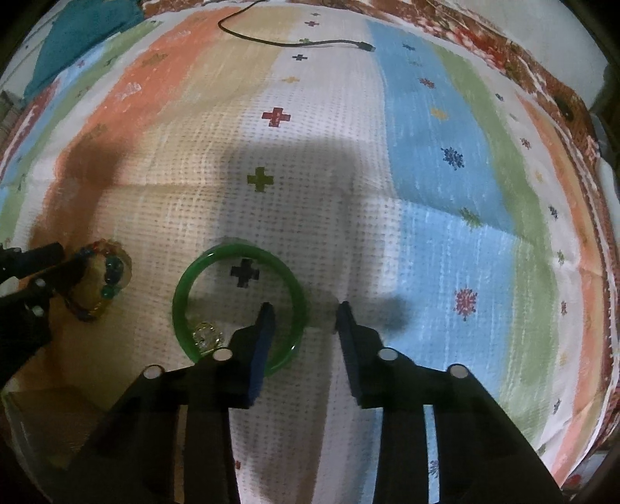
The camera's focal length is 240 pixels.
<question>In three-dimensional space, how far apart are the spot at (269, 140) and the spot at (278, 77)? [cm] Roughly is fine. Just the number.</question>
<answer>8</answer>
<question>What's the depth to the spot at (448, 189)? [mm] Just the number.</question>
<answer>148</answer>
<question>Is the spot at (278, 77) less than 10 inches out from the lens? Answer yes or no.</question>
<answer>yes</answer>
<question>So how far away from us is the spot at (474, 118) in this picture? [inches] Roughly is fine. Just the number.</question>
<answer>7</answer>
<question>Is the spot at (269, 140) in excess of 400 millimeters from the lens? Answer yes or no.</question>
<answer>no</answer>
